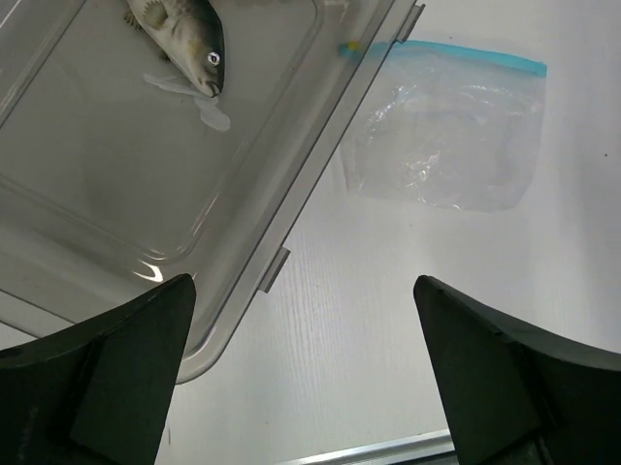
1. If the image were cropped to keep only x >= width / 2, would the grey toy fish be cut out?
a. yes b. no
a. yes
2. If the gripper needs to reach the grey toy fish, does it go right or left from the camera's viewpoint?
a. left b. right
a. left
